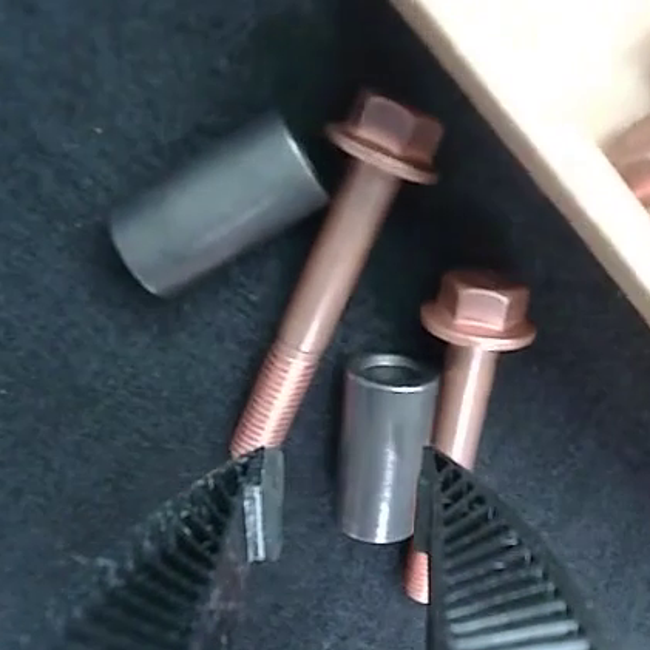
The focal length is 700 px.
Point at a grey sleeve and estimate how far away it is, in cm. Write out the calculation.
Pixel: (385, 448)
Edges: (378, 544), (394, 353)
Size in pixels = sqrt((394 - 378)^2 + (544 - 353)^2) = 192 px
True size: about 4.3 cm
Depth = focal length * true size / size in pixels = 700 * 4.3 / 192 = 15.7 cm
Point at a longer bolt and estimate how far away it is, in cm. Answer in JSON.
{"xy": [331, 284], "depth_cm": 13.9}
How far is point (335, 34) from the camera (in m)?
0.131
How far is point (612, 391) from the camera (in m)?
0.151
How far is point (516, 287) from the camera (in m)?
0.141
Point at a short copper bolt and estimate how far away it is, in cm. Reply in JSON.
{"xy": [470, 379], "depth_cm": 14.7}
